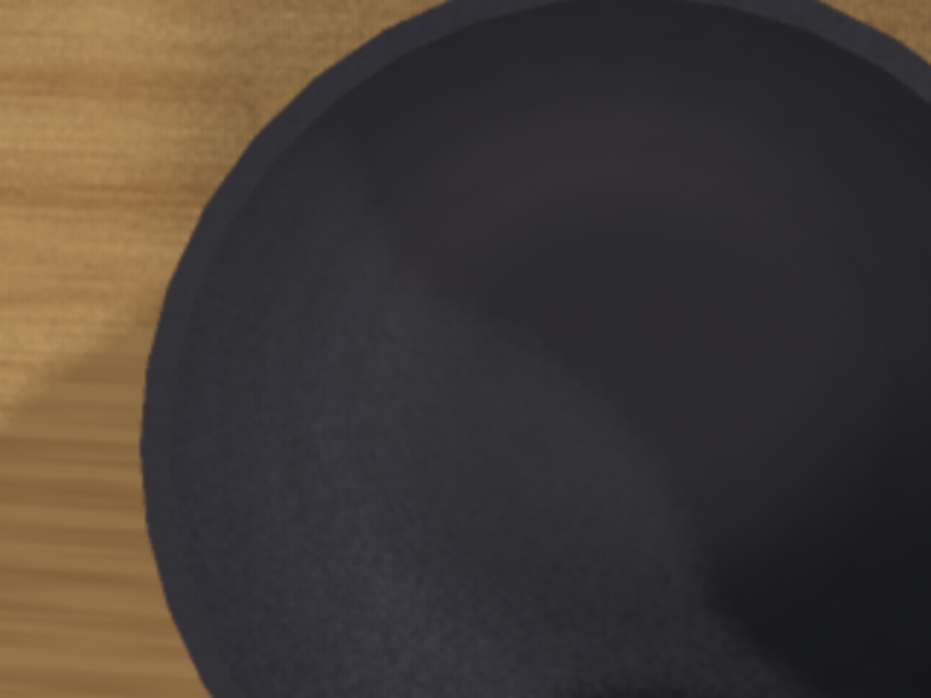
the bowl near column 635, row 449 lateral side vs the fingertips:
right
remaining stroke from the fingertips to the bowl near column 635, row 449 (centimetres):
3.5
